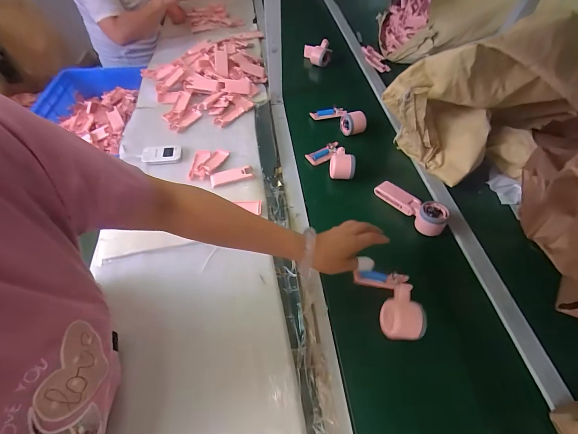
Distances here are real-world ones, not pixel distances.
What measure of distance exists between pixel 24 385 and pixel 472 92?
2.620 ft

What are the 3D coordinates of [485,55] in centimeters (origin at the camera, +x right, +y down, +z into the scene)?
(37.2, -30.6, 54.2)

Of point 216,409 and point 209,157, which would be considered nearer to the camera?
point 216,409

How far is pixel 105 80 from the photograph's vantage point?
105.0 cm

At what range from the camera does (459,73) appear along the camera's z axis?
57.1cm

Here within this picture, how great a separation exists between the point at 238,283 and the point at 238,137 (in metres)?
0.429

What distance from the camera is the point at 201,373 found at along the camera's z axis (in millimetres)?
460

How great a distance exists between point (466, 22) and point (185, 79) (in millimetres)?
877

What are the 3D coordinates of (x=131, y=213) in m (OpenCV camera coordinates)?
(-0.184, -0.004, 0.335)

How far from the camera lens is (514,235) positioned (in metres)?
0.655

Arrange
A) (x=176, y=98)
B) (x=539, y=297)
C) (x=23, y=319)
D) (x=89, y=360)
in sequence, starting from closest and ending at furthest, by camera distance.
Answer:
(x=23, y=319) < (x=89, y=360) < (x=539, y=297) < (x=176, y=98)

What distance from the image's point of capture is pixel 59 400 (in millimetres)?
244

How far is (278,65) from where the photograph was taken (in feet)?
2.910

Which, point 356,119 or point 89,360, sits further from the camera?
point 356,119

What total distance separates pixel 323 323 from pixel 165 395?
273mm

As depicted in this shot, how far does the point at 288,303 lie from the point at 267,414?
16.9cm

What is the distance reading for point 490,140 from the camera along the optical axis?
0.683m

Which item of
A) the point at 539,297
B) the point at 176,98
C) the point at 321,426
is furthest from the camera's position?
the point at 176,98

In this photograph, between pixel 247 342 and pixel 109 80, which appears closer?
pixel 247 342

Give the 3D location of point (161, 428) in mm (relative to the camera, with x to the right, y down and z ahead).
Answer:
(-188, 311, 422)

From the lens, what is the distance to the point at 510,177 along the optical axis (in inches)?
27.09

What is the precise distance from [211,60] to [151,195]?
0.773 metres

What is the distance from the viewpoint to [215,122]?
82.3cm
